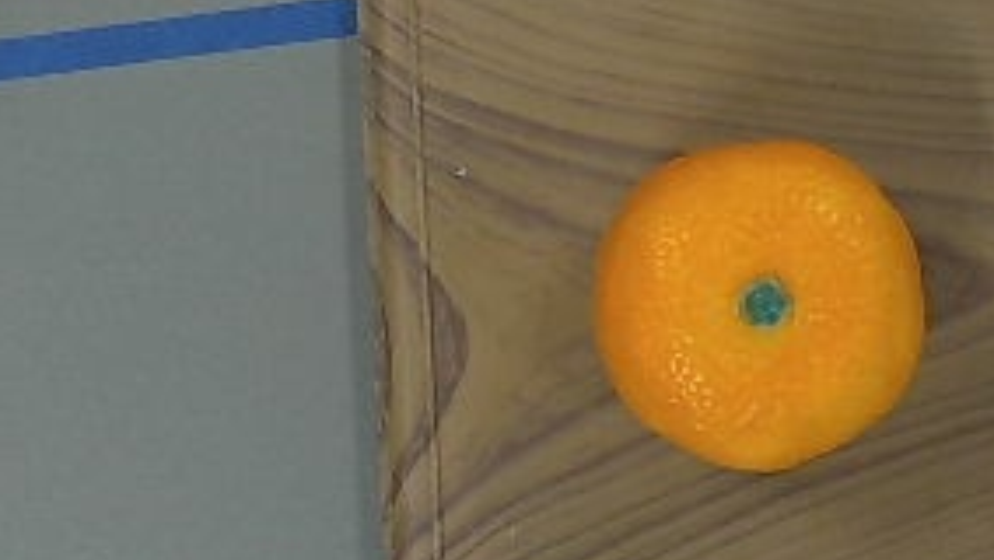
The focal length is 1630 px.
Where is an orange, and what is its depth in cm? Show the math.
Location: (757, 313)
Opposite edges: (761, 141), (761, 470)
Apparent size = 470 - 141 = 329 px
Physical size ≈ 6.7 cm
Distance = focal length × physical size / apparent size = 1630 × 6.7 / 329 = 33.2 cm
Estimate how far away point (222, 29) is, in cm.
39.9
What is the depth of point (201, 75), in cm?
39.8
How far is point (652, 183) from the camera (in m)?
0.344
